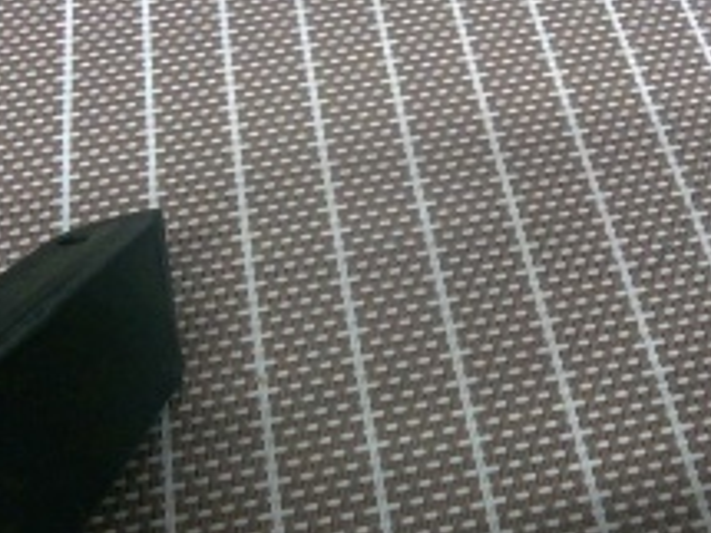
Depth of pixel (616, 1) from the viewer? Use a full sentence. By my estimate, pixel (616, 1) is 114 mm from the camera.
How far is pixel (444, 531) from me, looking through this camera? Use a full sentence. From the lens, pixel (444, 531) is about 88 mm away.
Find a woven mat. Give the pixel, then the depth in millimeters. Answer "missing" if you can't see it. (504, 230), 101 mm
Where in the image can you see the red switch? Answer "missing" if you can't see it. missing
